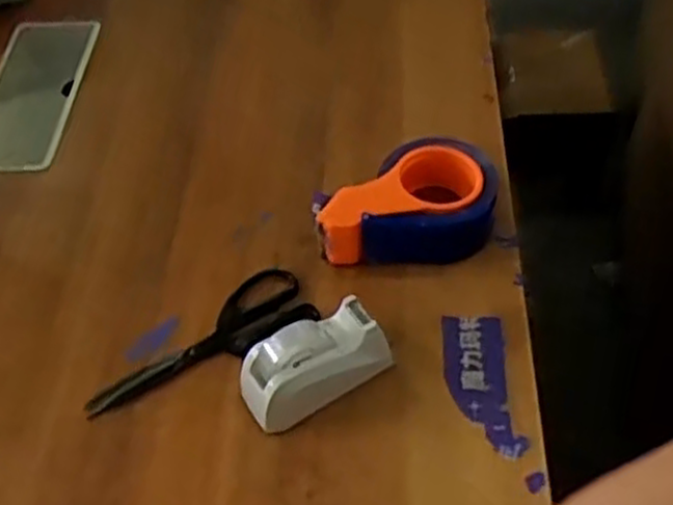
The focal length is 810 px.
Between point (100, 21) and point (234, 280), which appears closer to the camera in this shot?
point (234, 280)

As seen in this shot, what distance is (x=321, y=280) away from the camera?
28.53 inches

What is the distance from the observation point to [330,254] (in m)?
0.727

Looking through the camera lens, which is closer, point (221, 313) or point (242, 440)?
point (242, 440)

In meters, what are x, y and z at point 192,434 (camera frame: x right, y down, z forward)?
(-0.112, 0.142, 0.636)

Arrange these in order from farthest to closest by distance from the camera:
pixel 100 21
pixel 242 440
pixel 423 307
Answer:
pixel 100 21 > pixel 423 307 > pixel 242 440

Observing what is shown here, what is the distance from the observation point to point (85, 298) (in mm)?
741

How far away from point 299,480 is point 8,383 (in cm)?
27.2

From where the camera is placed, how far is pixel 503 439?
621 millimetres

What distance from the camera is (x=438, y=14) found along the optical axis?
36.32 inches

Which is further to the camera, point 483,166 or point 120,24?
point 120,24

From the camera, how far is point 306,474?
23.91 inches

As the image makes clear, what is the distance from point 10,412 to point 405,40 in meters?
0.573

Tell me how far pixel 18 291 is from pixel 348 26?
465mm

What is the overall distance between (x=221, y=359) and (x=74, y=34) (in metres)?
0.518

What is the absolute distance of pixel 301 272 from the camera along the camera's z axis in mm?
734

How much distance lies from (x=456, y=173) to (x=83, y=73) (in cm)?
47.0

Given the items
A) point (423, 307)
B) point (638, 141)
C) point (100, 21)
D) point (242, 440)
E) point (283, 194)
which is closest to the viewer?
point (242, 440)

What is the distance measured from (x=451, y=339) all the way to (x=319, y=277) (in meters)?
0.132

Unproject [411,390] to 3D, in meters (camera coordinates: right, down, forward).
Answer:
(0.060, 0.109, 0.642)

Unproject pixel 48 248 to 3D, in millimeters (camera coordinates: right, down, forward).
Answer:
(-273, -4, 774)

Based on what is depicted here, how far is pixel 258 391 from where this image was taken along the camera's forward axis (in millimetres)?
620

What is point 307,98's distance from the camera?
844 mm
